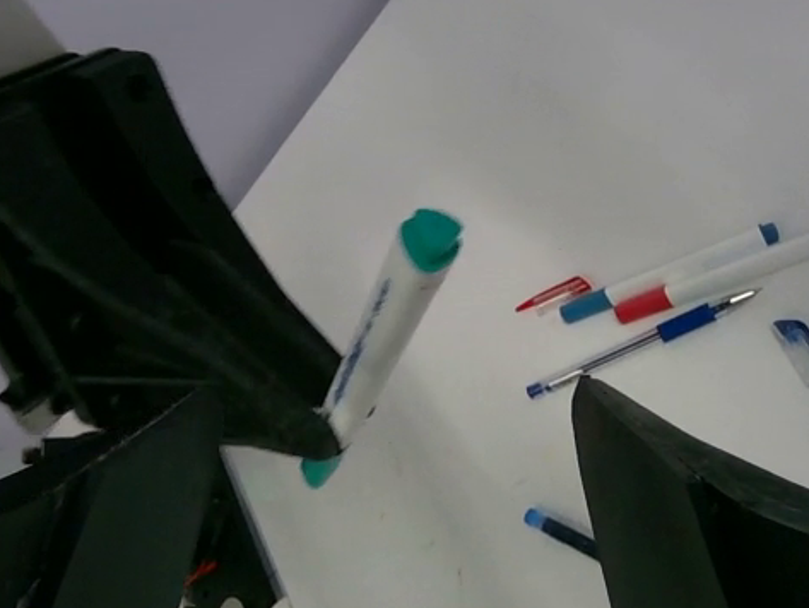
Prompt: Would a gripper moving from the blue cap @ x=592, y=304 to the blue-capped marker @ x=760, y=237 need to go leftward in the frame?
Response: No.

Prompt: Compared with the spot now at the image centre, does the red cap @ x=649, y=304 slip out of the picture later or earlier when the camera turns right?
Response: Later.

